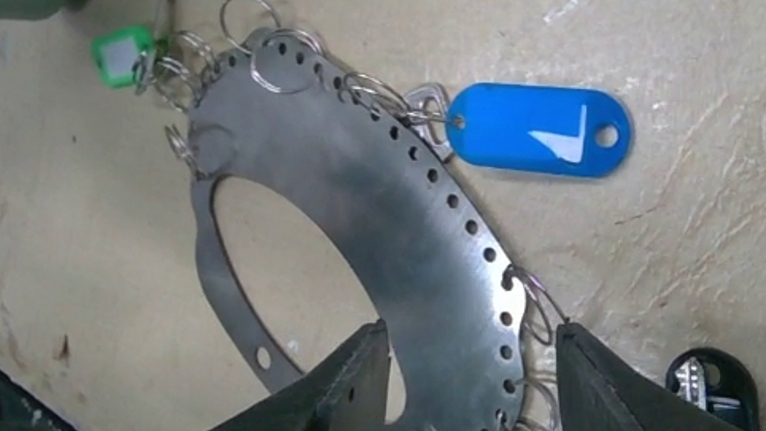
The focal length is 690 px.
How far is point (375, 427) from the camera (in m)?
0.12
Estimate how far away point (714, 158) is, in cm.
16.1
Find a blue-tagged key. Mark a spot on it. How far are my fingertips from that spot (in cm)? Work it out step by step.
Where the fingertips would meet: at (472, 321), depth: about 14.8 cm
Blue-tagged key: at (545, 129), depth: about 17.5 cm
Ahead = object depth - fingertip depth = 17.5 - 14.8 = 2.7 cm
Right of the fingertips: about 1.8 cm
Down from the fingertips: about -4.4 cm
Straight-line distance = sqrt(ahead^2 + right^2 + down^2) = sqrt(2.7^2 + 1.8^2 + (-4.4)^2) = 5.5 cm
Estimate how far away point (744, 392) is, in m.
0.15
